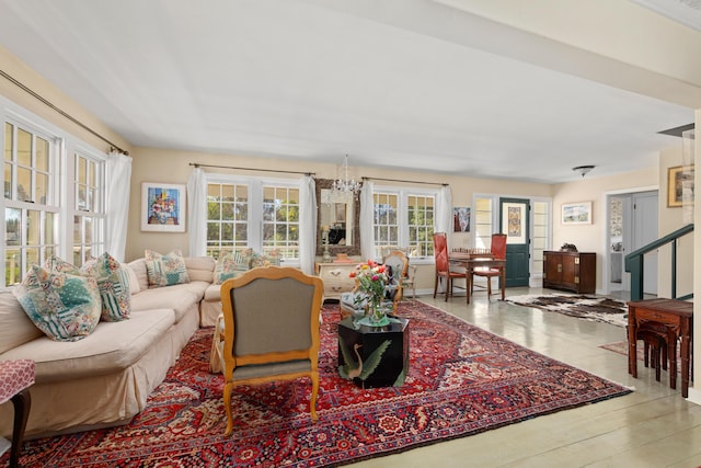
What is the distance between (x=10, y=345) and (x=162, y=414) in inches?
38.7

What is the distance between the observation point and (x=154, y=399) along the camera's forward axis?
224cm

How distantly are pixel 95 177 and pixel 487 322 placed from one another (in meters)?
5.50

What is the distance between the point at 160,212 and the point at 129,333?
3169 mm

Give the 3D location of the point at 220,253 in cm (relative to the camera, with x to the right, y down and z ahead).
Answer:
(-191, 29, 456)

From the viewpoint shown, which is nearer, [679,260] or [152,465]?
[152,465]

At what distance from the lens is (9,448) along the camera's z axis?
1.70 meters

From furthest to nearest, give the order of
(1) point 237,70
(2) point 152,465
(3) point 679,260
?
(3) point 679,260 > (1) point 237,70 > (2) point 152,465

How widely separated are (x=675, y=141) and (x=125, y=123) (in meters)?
7.30

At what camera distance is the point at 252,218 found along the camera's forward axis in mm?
5270

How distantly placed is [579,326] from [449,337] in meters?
1.97

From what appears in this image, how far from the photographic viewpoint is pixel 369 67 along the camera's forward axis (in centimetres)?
251

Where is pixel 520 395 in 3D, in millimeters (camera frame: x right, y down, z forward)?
(1265, 1196, 2303)

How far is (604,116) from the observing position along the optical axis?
3.46 meters

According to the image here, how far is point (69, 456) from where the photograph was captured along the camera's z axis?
1.66m

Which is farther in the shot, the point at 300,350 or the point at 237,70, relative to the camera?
the point at 237,70

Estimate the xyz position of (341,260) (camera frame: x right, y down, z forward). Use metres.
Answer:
(-0.16, 0.46, 5.39)

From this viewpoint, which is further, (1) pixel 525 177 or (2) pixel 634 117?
(1) pixel 525 177

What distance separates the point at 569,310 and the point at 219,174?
608 cm

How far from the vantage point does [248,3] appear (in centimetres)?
182

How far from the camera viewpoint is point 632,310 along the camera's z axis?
2578 millimetres

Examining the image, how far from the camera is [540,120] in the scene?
11.7ft

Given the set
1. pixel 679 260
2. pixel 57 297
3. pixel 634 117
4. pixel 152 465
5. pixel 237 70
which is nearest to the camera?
pixel 152 465
